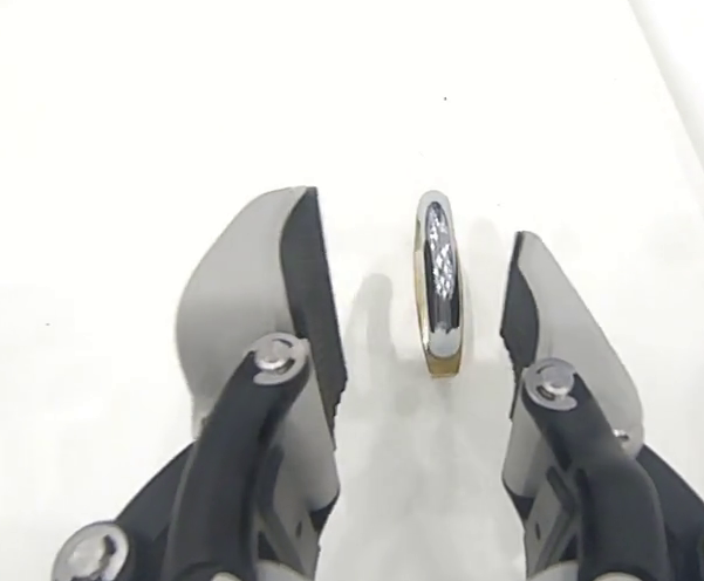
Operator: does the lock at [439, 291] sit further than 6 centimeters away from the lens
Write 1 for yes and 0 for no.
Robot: 1
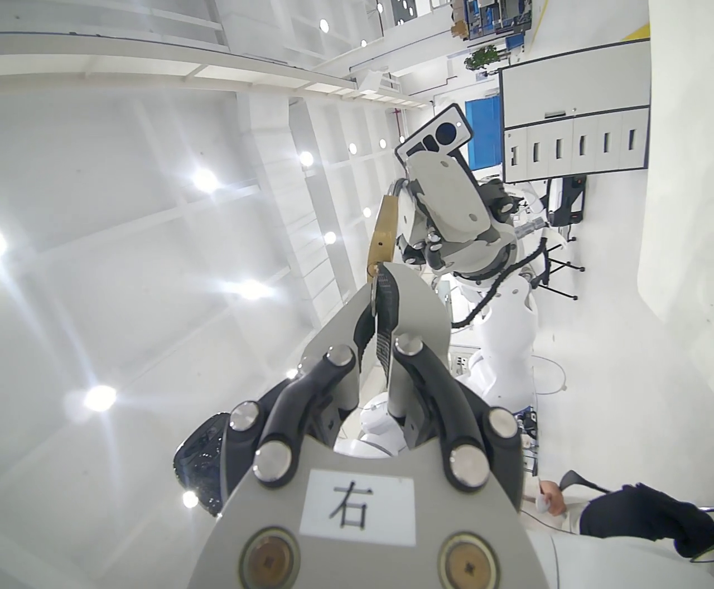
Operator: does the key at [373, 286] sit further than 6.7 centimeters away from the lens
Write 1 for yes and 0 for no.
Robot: 1
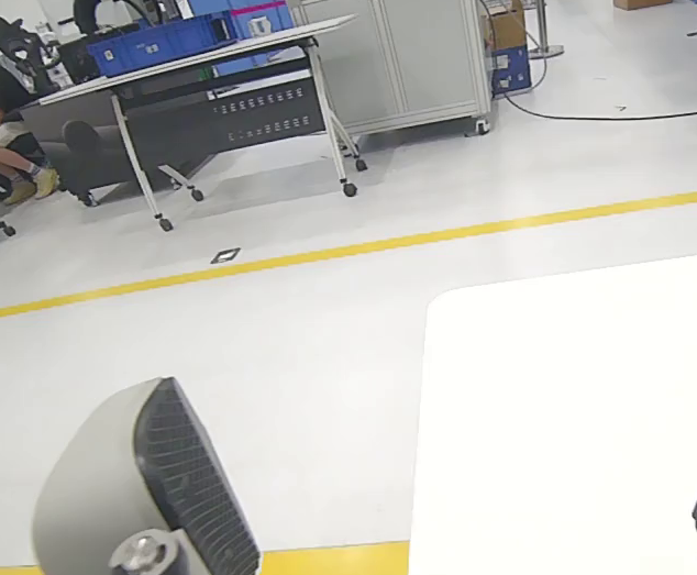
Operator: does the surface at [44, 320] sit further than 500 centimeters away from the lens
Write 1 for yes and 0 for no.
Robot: 0
